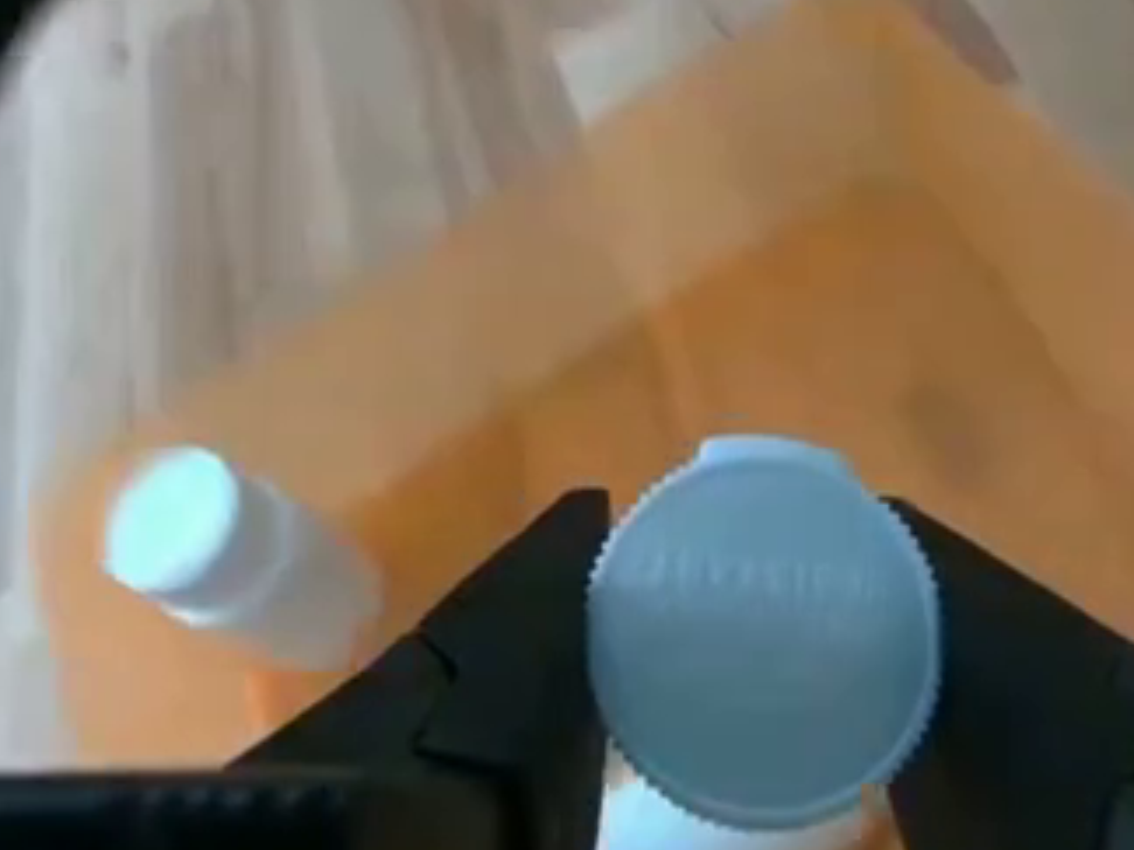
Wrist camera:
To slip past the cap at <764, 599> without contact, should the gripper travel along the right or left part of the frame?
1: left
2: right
1
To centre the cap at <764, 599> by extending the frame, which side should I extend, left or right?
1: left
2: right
2
